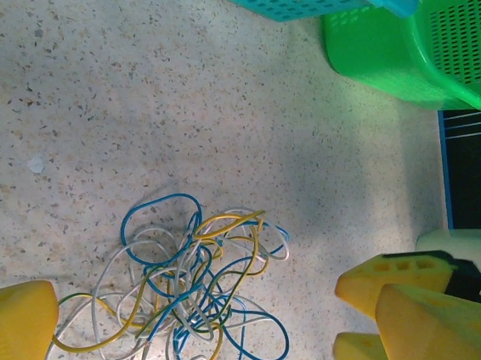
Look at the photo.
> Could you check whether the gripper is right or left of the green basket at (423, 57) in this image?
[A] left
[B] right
[A] left
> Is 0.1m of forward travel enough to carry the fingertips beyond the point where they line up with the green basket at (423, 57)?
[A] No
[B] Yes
[A] No
